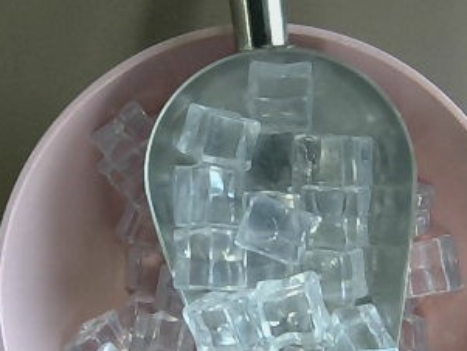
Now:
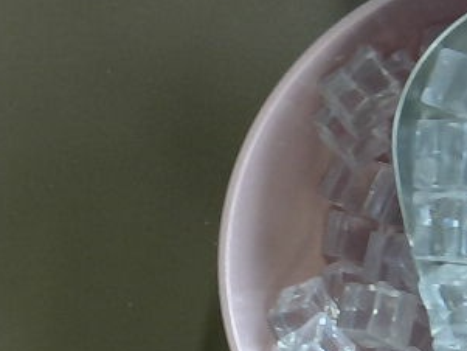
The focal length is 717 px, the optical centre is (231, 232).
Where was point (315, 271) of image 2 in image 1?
[117, 303]
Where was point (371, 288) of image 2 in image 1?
[154, 316]
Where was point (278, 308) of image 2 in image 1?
[76, 340]
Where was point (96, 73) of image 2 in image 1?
out of view
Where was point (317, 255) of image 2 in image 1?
[120, 288]
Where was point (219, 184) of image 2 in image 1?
hidden
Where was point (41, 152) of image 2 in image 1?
out of view
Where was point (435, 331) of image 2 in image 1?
out of view
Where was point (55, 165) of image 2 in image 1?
out of view
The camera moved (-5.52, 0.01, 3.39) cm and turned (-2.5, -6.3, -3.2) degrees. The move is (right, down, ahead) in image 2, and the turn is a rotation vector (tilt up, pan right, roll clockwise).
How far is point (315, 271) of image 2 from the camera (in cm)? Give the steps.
In image 1: (117, 303)
Lens distortion: small
With the camera's turn undone = (117, 303) rotated by (2.5, 6.3, 3.2) degrees = (194, 267)
Shift in x = 194 - 315 = -121 px
Pixels from centre = 194 - 231 = -37 px
Depth = (focal length * move right - pixels from centre * move ahead) / shift = (717 * (-5.52) - (-37) * 3.39) / (-121) = (-3957.84 - (-125.43)) / (-121) = -3832.41 / (-121) = 31.7 cm
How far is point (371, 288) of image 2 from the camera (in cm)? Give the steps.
In image 1: (154, 316)
Lens distortion: small
With the camera's turn undone = (154, 316) rotated by (2.5, 6.3, 3.2) degrees = (230, 282)
Shift in x = 230 - 371 = -141 px
Pixels from centre = 230 - 231 = -1 px
Depth = (focal length * move right - pixels from centre * move ahead) / shift = (717 * (-5.52) - (-1) * 3.39) / (-141) = (-3957.84 - (-3.39)) / (-141) = -3954.45 / (-141) = 28.0 cm
